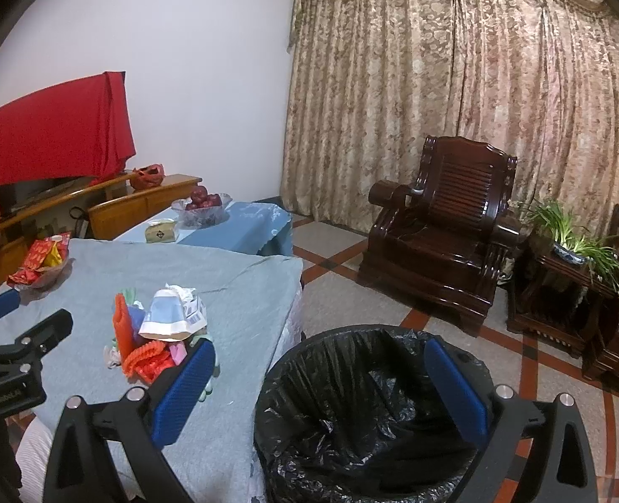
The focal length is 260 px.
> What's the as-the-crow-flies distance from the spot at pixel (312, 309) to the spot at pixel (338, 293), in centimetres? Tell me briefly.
Between the spot at pixel (312, 309) and the spot at pixel (338, 293), the distance is 22.0 centimetres.
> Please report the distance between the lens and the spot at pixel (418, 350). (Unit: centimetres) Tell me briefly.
In camera coordinates, the spot at pixel (418, 350) has a depth of 40.4 centimetres.
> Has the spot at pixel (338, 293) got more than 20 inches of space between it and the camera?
Yes
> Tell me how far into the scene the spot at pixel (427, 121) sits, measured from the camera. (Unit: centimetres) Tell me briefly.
The range from the camera to the spot at pixel (427, 121) is 167.0 centimetres.
